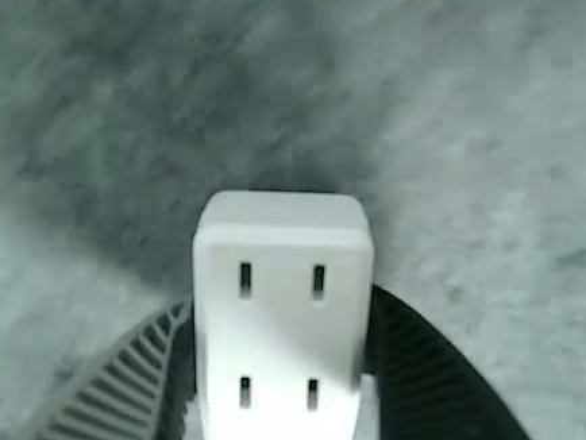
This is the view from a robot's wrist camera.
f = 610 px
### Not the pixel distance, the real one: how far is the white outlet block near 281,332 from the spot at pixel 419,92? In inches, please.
2.1

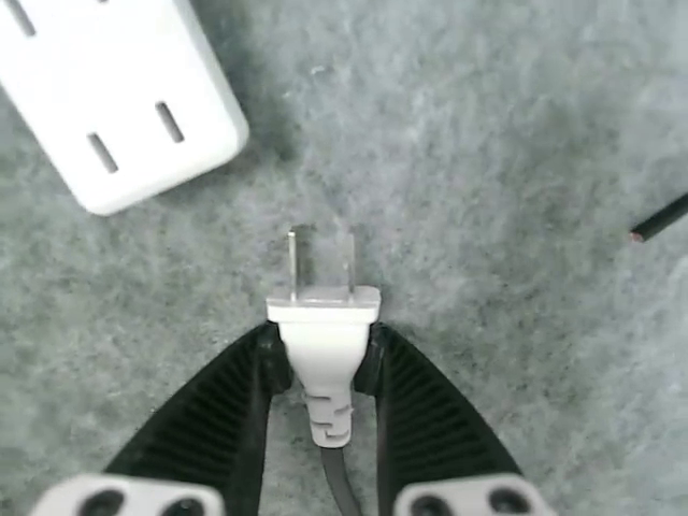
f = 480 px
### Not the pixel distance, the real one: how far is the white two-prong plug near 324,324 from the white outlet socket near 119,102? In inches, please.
2.2

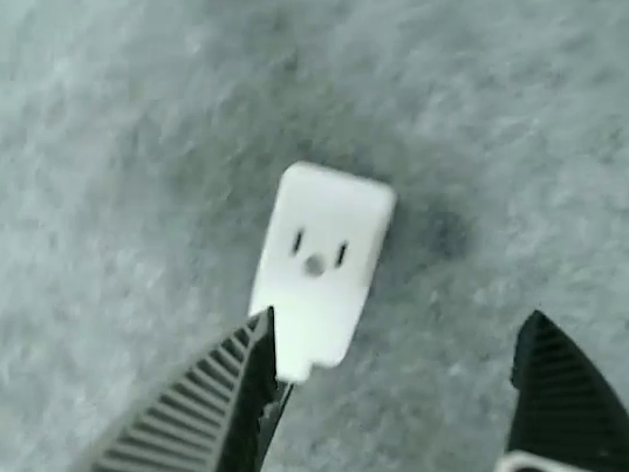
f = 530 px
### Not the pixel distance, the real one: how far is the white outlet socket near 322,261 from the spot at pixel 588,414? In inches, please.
3.0

